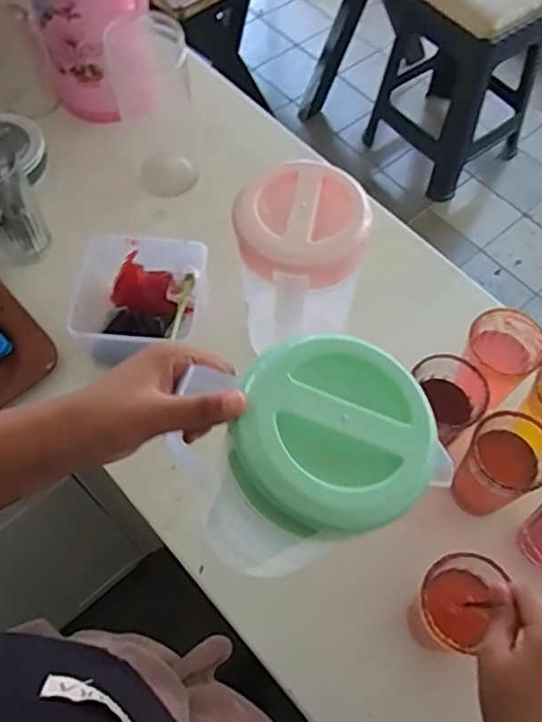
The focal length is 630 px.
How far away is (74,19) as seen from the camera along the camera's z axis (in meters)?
0.825

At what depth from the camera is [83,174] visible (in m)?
0.887

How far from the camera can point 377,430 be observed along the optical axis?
374mm

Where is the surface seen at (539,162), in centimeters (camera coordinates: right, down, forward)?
(83.7, -61.8, 193.2)

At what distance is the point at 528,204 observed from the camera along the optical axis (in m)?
1.847

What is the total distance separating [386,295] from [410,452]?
19.90 inches

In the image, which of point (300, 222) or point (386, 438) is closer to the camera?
point (386, 438)

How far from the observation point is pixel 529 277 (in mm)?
1712

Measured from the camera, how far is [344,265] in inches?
22.48

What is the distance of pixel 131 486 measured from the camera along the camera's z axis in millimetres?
682

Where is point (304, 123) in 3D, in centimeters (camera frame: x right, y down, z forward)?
(11.0, -77.0, 205.6)

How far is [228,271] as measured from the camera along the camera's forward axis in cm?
86.1

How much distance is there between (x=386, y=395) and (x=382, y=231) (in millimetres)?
509

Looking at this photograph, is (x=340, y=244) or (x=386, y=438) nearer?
(x=386, y=438)

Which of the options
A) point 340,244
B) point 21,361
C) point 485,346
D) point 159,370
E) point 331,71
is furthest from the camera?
point 331,71

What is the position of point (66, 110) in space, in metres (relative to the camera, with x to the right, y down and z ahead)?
(-0.307, -0.377, 0.969)

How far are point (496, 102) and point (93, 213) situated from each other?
57.06 inches

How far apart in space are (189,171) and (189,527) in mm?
496

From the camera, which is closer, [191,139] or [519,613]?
[519,613]

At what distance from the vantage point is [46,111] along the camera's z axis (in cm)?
97.9

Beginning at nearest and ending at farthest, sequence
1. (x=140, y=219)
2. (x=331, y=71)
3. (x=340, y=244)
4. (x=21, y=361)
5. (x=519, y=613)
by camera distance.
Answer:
(x=519, y=613) → (x=340, y=244) → (x=21, y=361) → (x=140, y=219) → (x=331, y=71)

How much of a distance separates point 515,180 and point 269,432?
5.984 ft

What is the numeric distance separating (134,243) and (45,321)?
0.144 m
